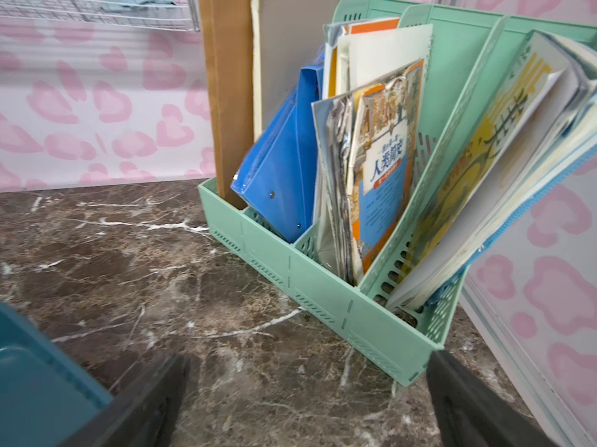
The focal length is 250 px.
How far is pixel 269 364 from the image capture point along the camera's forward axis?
27.6 centimetres

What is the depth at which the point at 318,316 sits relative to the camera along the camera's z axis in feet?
1.01

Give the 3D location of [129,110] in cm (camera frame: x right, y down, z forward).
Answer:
(-29.7, -18.5, 44.7)

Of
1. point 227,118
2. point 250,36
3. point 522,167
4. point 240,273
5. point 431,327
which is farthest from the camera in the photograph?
point 240,273

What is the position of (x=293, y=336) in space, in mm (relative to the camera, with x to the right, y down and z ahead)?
(-5, 126, 298)

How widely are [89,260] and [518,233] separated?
1.988ft

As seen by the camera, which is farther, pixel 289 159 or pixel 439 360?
pixel 289 159

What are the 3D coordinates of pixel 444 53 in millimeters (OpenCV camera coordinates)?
(179, -195, 305)

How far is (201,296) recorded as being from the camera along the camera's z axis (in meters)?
0.33

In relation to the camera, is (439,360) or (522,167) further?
(522,167)

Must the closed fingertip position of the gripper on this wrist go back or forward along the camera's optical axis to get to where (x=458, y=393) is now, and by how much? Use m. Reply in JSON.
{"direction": "back", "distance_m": 0.019}

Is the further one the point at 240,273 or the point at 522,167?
the point at 240,273

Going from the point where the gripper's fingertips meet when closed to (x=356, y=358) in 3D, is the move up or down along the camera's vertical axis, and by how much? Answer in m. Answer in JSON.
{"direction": "down", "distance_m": 0.093}

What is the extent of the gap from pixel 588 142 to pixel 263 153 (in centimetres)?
24.5

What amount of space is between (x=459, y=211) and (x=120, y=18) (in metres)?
0.40

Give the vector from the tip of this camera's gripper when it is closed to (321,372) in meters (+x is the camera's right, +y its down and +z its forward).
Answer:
(0.022, 0.101, 0.178)

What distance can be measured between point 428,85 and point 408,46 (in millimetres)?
93

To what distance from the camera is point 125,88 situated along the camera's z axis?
1.394ft

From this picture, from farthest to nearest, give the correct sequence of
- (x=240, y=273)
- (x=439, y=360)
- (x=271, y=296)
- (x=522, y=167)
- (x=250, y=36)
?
(x=240, y=273)
(x=271, y=296)
(x=250, y=36)
(x=522, y=167)
(x=439, y=360)

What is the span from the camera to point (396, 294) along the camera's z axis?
292 millimetres

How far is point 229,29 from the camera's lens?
20.7cm

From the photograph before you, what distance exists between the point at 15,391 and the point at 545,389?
23.35 inches

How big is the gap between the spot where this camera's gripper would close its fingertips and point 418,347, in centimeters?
16.9

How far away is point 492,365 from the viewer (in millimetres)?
285

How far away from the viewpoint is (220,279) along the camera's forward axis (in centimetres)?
34.7

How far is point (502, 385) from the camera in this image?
27.0 centimetres

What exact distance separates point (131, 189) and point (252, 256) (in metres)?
0.30
